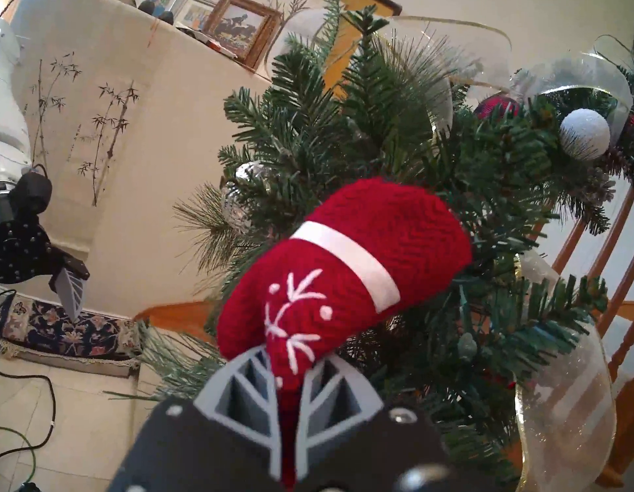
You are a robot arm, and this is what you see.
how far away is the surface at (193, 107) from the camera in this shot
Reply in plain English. The surface at (193, 107) sits 1340 millimetres from the camera.
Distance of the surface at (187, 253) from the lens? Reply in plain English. The depth of the surface at (187, 253) is 1553 millimetres.
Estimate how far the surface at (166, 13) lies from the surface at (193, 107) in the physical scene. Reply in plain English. Between the surface at (193, 107) and the surface at (166, 13), the distance is 438 millimetres.
